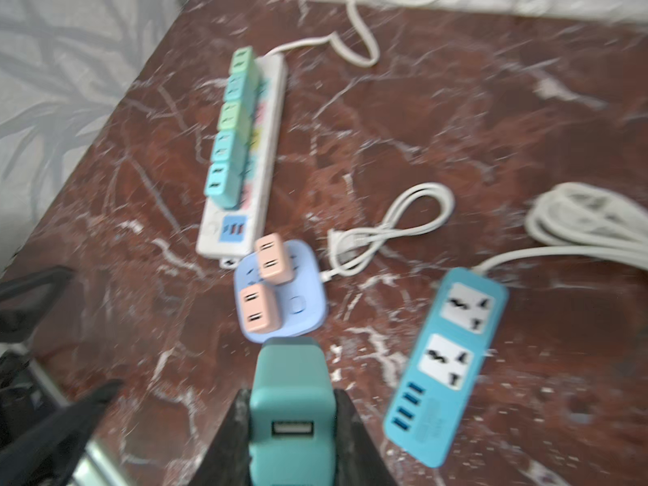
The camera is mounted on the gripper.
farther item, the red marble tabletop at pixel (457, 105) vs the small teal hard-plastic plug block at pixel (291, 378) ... The red marble tabletop.
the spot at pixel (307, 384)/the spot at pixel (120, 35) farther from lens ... The spot at pixel (120, 35).
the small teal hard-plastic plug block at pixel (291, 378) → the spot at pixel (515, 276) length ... 29 cm.
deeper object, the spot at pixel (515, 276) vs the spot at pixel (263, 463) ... The spot at pixel (515, 276).
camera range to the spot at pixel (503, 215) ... 32 cm.
